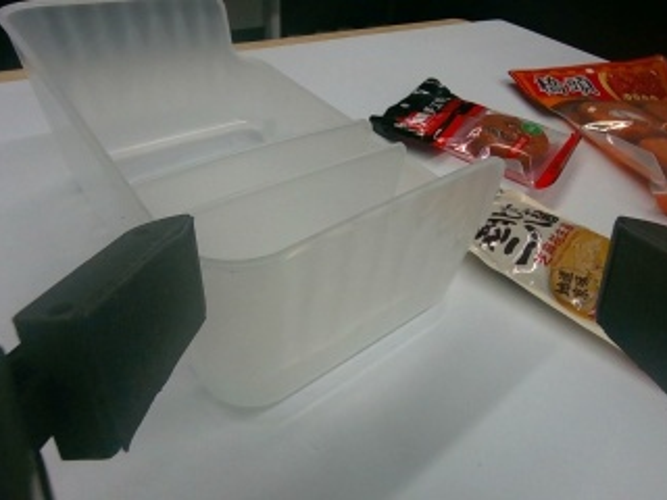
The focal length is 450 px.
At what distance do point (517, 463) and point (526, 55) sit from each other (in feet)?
1.763

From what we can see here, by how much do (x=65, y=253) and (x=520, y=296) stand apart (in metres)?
0.239

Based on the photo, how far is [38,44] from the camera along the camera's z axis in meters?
0.253

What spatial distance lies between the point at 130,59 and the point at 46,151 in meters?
0.086

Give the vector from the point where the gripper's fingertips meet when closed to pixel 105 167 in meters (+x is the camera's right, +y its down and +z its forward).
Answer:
(-0.081, -0.020, 0.033)

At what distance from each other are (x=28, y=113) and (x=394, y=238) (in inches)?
12.83

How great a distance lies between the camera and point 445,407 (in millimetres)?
187

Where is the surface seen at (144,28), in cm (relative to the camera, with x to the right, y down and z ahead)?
(-11.4, -13.5, 28.3)

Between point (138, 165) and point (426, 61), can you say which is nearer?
point (138, 165)

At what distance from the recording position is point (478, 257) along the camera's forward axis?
10.22 inches

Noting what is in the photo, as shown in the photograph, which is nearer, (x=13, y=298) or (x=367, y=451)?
(x=367, y=451)

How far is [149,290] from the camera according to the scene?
0.250ft

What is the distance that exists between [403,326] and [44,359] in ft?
0.572

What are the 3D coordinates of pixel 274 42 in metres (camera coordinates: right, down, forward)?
(-0.069, -0.244, 0.538)

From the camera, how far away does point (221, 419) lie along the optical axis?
178 millimetres

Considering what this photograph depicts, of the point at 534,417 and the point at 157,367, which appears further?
the point at 534,417

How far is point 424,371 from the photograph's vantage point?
20.0 cm

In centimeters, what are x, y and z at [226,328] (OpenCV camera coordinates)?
(-3.1, 2.3, 13.4)

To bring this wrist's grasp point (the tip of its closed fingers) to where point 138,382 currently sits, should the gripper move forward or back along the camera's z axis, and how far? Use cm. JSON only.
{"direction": "back", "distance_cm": 3.3}

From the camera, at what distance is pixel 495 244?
0.824ft

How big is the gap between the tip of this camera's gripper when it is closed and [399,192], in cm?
14.0

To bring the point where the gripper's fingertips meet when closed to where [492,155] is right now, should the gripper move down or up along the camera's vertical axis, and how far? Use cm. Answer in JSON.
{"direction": "up", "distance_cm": 6.5}

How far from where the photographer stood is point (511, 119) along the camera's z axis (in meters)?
0.357

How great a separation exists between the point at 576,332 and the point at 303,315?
154 mm

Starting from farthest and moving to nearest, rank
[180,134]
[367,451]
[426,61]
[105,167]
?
[426,61]
[180,134]
[367,451]
[105,167]

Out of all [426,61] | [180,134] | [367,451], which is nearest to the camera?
[367,451]

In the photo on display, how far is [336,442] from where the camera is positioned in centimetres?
17.4
